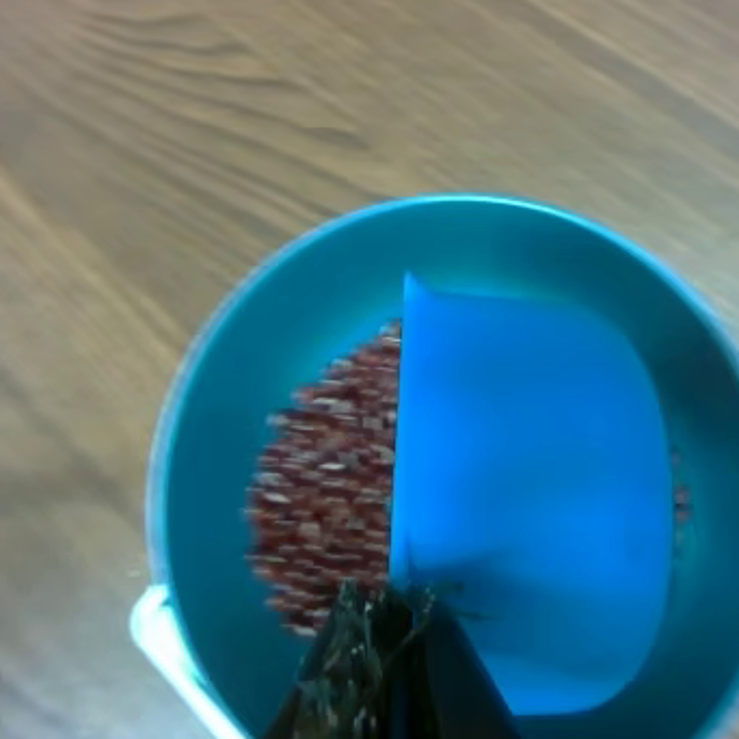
- gripper advance needed to reach the blue scoop: 2.1 centimeters
- gripper lateral delta to the blue scoop: 1.9 centimeters to the right
- end effector line-up move for the bowl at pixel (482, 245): 2.1 centimeters to the right, 1.9 centimeters up
- fingers-to-blue scoop vertical offset, tool frame: 1.3 centimeters up
- forward gap from the jaw tips along the tool axis to the bowl: 13.5 centimeters
